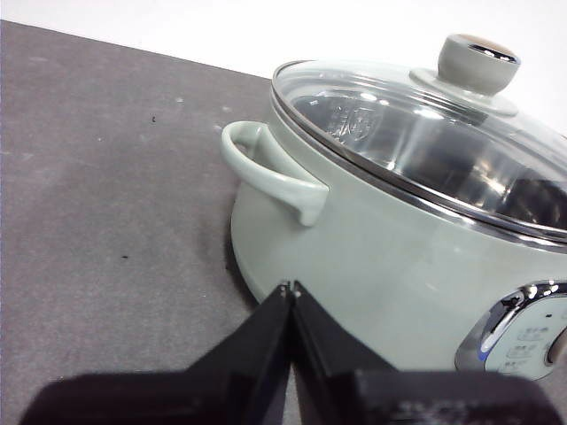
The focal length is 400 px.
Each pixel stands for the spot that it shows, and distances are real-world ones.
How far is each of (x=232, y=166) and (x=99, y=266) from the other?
0.459 ft

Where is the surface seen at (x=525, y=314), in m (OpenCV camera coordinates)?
(0.118, 0.051, 0.203)

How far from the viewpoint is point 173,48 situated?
70.2 centimetres

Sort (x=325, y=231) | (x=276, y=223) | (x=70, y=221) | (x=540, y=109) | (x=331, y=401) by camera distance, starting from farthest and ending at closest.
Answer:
(x=540, y=109) → (x=70, y=221) → (x=276, y=223) → (x=325, y=231) → (x=331, y=401)

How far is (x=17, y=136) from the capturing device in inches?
14.97

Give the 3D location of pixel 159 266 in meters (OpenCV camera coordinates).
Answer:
(-0.096, 0.040, 0.296)

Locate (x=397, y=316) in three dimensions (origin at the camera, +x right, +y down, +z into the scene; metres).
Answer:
(0.056, 0.054, 0.210)

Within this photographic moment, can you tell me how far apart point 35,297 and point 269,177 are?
16.9 cm

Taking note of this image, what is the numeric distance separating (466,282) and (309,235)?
0.267 ft

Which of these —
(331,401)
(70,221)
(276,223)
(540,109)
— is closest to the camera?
(331,401)

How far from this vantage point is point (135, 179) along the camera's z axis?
37.6 cm

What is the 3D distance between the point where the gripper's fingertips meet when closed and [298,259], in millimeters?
98

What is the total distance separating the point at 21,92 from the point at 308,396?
503 mm

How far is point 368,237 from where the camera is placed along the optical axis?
0.201 metres

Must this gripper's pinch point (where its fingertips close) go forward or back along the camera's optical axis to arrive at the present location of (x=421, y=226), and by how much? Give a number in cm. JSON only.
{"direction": "forward", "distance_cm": 5.4}

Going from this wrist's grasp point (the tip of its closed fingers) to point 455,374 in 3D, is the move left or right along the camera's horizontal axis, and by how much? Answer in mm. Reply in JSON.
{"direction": "right", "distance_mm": 23}

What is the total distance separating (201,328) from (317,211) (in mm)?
117

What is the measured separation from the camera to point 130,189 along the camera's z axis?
361 millimetres

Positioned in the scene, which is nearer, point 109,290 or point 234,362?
point 234,362

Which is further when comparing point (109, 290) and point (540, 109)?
point (540, 109)

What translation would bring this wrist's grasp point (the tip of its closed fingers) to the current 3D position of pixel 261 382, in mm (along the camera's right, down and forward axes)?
(-5, 6, -53)

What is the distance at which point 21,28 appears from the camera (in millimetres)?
615

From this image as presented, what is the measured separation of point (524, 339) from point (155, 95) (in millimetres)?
506

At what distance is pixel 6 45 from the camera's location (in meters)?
0.549

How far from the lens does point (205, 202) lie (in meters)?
0.376

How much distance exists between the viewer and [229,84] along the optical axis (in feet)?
2.169

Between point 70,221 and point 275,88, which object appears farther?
point 70,221
